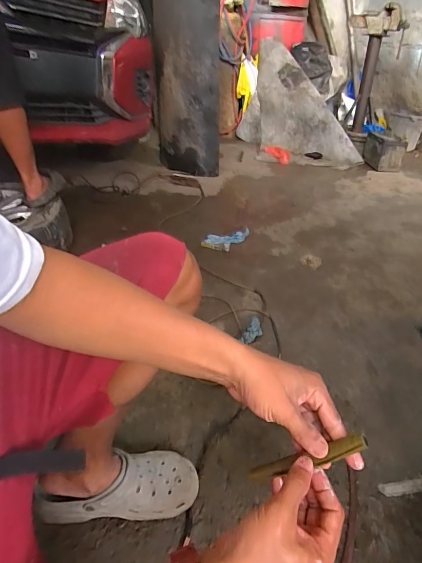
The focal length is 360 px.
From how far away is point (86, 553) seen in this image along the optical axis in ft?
2.231

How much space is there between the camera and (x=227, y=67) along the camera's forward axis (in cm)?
252.4

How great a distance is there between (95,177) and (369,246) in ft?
4.779

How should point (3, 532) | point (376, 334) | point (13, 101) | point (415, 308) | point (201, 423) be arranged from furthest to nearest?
point (13, 101), point (415, 308), point (376, 334), point (201, 423), point (3, 532)

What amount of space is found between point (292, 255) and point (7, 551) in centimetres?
126.1

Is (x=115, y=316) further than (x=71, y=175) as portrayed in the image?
No

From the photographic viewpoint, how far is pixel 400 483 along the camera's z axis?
71.2cm

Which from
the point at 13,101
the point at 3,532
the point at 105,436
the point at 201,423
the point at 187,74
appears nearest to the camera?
the point at 3,532

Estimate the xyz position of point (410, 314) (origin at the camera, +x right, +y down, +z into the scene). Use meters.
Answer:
(0.671, 0.108, 1.110)

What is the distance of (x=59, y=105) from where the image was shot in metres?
1.455

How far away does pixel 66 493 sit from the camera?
67.0 cm

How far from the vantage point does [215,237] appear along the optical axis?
1.549 meters

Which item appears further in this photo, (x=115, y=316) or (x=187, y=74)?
(x=187, y=74)

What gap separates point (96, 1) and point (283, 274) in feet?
4.187

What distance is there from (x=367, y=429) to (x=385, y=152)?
2.102 metres

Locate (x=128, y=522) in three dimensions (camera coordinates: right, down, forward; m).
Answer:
(-0.140, 0.438, 0.702)

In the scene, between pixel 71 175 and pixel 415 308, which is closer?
pixel 415 308

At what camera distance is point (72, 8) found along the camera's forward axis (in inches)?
53.71

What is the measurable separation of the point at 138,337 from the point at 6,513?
20.8 cm

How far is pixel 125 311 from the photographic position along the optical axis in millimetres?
389

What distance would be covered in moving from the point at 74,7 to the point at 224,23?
1301 millimetres

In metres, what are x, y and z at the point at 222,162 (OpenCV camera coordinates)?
(0.106, -0.802, 2.367)

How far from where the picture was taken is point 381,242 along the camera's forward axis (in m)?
1.471
